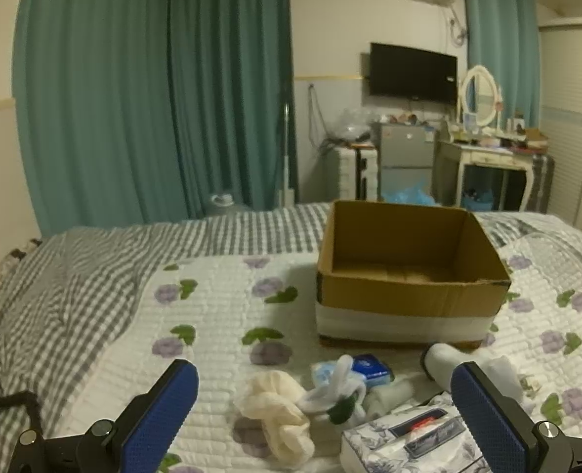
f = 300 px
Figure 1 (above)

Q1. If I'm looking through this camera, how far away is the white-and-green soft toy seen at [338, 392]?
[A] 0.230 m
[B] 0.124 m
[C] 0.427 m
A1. A

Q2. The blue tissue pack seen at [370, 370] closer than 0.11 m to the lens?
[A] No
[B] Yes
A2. A

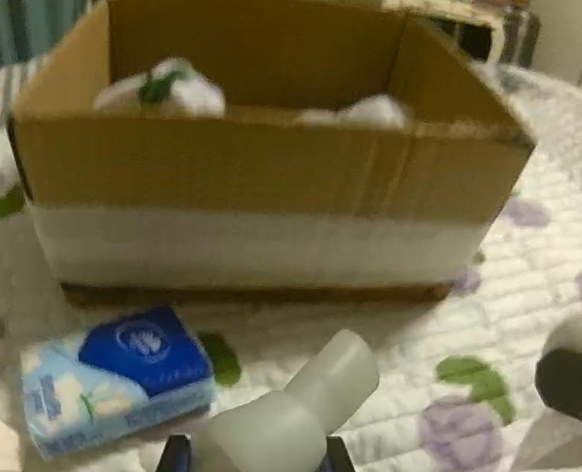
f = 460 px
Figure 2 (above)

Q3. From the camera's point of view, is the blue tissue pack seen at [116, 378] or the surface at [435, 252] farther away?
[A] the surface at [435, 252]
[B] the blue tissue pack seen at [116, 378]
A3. A

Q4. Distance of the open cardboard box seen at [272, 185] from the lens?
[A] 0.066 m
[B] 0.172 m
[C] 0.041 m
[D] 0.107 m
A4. B

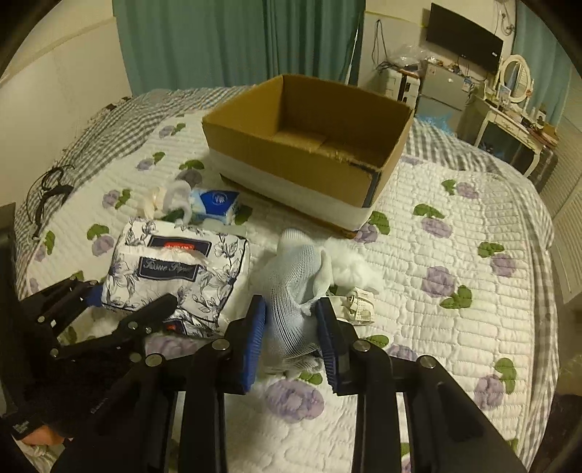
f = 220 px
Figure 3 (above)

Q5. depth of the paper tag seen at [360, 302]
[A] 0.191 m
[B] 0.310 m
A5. A

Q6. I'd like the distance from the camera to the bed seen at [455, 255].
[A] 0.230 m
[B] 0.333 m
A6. A

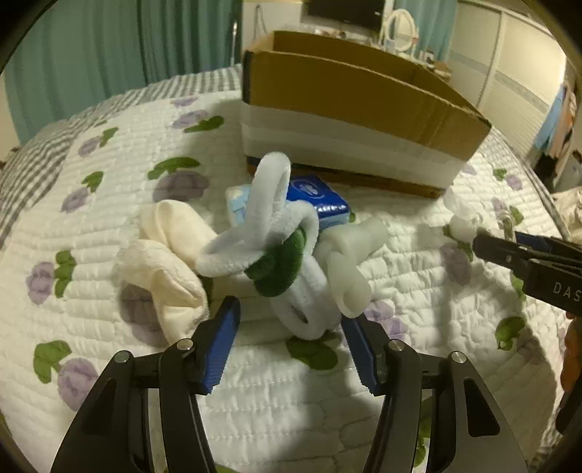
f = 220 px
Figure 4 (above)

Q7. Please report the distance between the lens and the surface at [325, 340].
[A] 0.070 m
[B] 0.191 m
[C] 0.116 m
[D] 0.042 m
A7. C

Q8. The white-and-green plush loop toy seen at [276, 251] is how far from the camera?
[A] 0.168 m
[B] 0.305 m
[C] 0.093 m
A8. C

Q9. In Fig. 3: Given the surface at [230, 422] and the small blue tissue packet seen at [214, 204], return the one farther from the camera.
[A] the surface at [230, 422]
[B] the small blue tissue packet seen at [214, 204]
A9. B

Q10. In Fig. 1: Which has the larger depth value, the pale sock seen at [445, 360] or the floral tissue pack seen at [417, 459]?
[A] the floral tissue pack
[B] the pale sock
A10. B

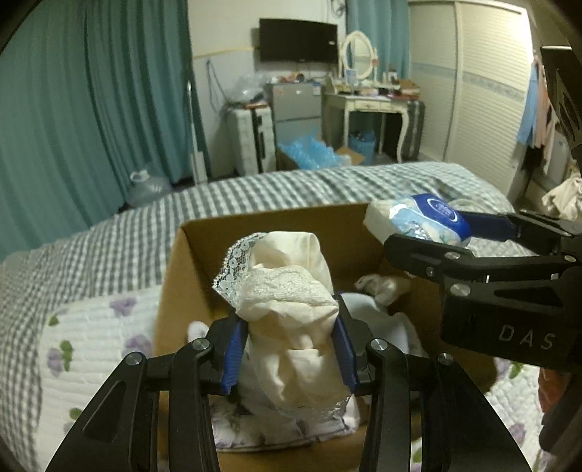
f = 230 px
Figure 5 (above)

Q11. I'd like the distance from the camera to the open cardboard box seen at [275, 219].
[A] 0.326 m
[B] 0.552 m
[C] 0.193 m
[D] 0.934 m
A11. C

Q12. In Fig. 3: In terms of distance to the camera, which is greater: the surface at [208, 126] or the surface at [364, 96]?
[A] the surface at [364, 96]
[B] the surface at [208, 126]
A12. A

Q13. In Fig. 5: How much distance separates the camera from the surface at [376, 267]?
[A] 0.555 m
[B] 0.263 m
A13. B

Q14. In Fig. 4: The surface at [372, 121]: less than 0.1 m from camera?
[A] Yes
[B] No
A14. B

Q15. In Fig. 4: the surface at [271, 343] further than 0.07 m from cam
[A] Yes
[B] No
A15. A

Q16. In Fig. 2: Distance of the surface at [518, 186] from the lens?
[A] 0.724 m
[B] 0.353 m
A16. B

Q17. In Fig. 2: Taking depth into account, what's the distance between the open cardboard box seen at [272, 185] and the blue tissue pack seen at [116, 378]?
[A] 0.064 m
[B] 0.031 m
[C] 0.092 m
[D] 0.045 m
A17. C

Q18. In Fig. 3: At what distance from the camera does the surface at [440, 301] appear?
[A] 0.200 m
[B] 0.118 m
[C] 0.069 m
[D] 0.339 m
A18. A

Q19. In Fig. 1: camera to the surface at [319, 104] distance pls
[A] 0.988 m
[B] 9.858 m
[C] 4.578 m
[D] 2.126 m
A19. D

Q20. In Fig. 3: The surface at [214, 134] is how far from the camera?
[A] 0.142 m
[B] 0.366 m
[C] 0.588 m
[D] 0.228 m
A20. D

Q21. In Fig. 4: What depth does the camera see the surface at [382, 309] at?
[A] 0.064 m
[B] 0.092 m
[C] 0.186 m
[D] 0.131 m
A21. D

